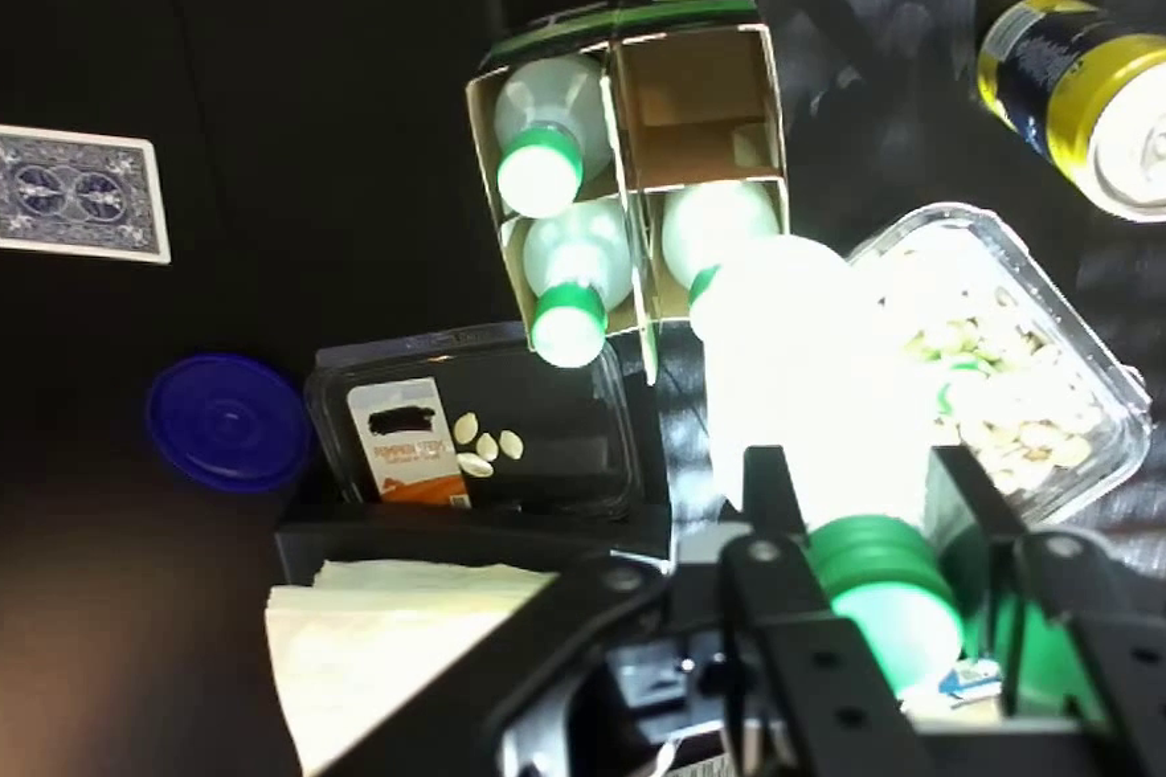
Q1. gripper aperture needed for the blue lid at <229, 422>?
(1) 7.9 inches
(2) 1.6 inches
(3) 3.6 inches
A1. (3)

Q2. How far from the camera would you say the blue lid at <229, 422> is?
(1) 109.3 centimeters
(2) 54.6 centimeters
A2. (2)

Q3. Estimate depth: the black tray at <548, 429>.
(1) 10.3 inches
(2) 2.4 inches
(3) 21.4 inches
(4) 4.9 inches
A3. (3)

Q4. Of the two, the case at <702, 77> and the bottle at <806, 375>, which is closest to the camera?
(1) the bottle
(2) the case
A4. (1)

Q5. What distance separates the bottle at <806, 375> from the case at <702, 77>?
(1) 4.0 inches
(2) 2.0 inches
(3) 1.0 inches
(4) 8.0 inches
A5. (4)

